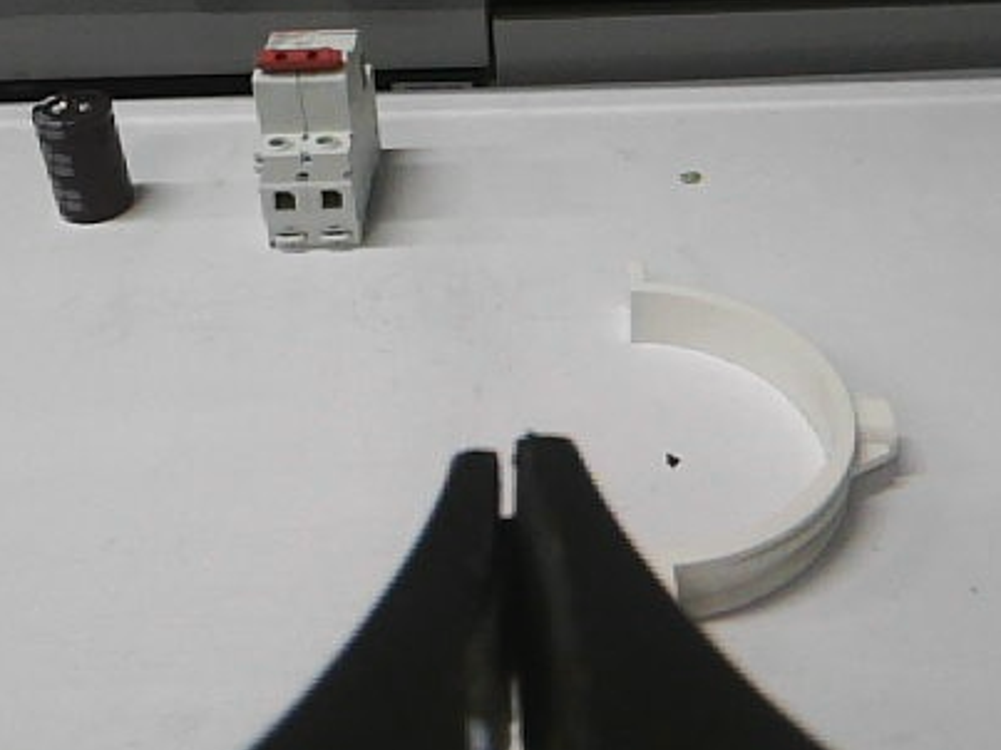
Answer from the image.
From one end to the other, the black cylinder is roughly 5 cm.
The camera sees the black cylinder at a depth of 48 cm.
